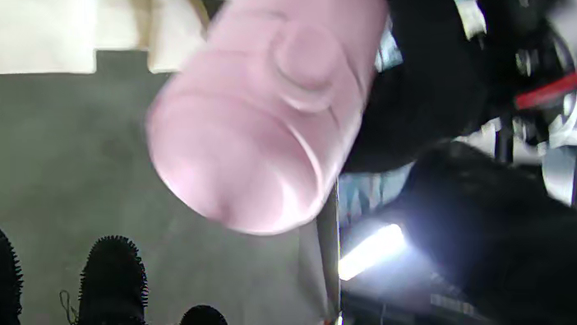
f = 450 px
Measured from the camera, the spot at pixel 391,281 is 3.8 meters away.
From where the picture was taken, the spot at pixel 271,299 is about 1.2 meters away.
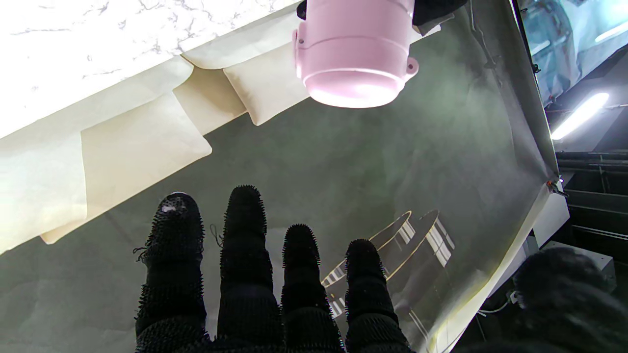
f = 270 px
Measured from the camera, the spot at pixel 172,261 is 0.1 meters away.
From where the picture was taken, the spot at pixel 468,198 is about 1.0 meters away.
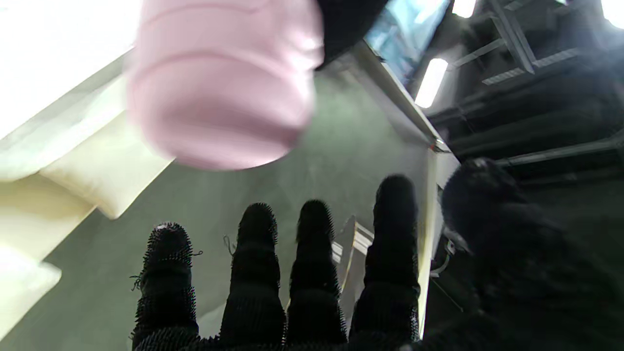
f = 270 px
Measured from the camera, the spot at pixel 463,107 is 3.2 meters away.
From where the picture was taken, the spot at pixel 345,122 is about 1.0 meters away.
